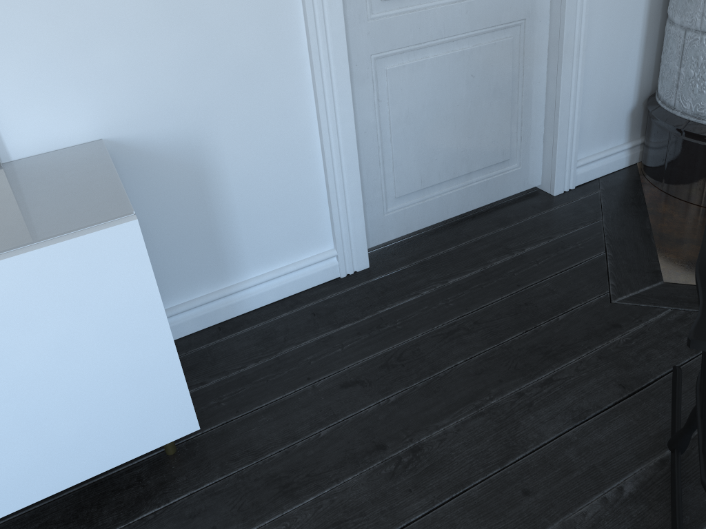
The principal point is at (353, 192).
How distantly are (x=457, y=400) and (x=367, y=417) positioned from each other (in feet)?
0.83

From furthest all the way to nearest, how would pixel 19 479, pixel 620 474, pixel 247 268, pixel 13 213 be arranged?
pixel 13 213 > pixel 247 268 > pixel 620 474 > pixel 19 479

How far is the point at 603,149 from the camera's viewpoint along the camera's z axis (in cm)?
273

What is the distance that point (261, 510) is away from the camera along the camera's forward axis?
144 centimetres

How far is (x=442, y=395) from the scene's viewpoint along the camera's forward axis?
5.58 ft

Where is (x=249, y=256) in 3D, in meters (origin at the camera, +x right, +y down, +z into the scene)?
(-0.35, 0.22, 2.07)

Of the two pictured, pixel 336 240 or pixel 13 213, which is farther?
pixel 13 213

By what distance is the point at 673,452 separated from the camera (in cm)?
143

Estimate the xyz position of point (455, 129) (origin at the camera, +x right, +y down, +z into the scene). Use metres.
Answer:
(0.40, -0.24, 2.35)

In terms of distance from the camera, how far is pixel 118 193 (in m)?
9.28

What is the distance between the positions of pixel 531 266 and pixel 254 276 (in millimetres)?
993

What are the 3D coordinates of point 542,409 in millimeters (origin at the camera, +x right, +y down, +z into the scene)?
(508, 582, 1625)

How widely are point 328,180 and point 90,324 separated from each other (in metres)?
0.97

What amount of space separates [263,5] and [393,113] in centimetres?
64

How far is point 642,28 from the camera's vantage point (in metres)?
2.56

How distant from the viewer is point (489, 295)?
2073mm

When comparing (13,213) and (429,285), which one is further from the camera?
(13,213)

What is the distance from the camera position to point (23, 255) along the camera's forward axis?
1.17m

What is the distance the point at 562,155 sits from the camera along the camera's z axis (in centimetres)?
257

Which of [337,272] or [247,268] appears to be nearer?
[247,268]

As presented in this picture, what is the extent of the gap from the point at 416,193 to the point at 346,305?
552mm

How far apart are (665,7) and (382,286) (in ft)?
5.59

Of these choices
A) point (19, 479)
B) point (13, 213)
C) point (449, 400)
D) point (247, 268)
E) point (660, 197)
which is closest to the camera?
point (19, 479)
